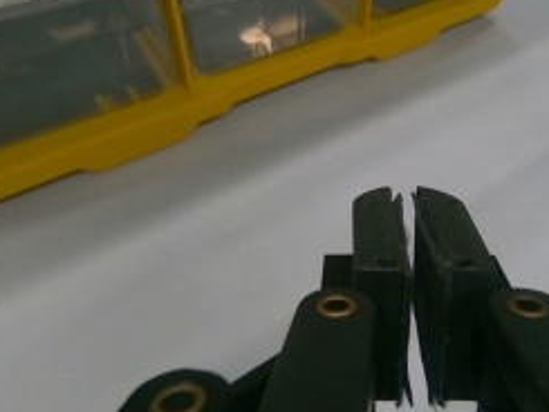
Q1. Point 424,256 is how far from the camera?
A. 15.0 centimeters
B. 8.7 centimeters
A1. B

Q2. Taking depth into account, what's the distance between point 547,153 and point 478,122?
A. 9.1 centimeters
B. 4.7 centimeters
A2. B

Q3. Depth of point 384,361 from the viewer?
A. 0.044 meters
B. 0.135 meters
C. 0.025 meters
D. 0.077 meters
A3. D

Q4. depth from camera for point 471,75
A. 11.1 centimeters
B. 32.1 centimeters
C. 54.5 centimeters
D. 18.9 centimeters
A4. B

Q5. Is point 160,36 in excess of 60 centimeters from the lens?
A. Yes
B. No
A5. B

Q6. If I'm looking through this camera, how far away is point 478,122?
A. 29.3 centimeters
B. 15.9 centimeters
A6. A

